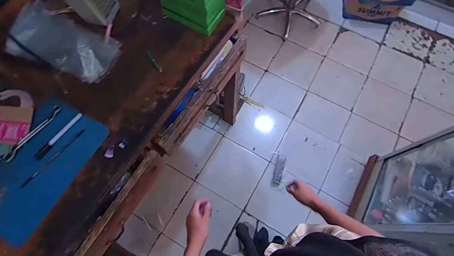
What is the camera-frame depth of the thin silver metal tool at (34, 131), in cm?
58.9
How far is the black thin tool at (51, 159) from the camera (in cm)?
56.8
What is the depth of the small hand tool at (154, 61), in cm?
66.5
